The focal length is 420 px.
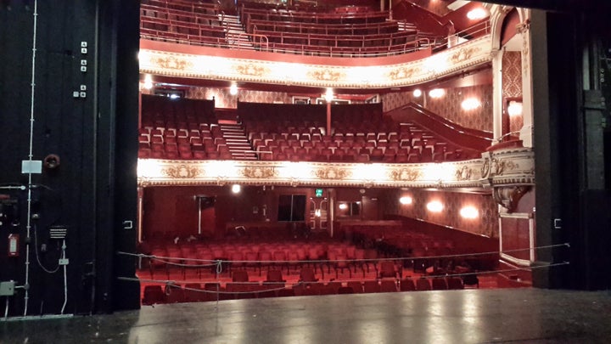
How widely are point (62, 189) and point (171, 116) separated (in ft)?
34.3

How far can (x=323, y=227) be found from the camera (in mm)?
14930

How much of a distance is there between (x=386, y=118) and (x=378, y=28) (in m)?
3.40

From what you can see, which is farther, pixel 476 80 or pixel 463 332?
pixel 476 80

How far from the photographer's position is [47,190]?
4.17 m

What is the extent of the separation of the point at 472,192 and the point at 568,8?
6038mm

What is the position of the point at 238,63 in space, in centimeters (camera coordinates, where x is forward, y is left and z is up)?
(1197, 193, 310)

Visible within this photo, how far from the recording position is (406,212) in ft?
49.6

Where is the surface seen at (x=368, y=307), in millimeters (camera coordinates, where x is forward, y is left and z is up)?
(4488, -678, -1455)

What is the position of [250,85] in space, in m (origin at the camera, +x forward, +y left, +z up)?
(12.39, 1.62, 2.56)

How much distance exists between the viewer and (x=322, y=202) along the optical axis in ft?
49.2

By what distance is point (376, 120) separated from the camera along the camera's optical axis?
50.5 ft

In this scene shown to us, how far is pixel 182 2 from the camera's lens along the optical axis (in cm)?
1620

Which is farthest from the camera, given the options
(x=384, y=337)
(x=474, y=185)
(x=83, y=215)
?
(x=474, y=185)

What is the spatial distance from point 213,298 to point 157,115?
927 centimetres

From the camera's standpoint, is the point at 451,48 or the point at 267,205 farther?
the point at 267,205

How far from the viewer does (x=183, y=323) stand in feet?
13.0

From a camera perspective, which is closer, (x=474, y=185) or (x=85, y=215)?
(x=85, y=215)

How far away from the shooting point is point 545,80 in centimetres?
594

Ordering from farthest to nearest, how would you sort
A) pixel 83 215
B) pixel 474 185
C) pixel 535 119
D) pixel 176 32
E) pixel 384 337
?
pixel 176 32 > pixel 474 185 > pixel 535 119 > pixel 83 215 > pixel 384 337

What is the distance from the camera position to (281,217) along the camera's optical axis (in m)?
14.7

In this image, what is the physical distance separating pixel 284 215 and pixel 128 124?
1048cm

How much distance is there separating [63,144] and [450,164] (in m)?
8.25
